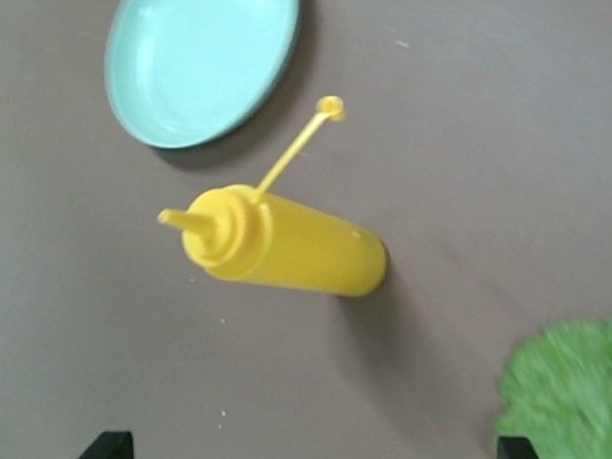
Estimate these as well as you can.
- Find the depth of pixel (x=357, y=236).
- 380 millimeters.
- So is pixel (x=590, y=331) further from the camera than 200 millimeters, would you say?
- Yep.
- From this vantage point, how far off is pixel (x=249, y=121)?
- 499 millimeters.
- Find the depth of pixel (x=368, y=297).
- 413 millimeters.
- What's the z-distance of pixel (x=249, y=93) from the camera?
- 494 millimeters.
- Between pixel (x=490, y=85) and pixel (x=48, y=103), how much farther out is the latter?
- 258 millimeters.
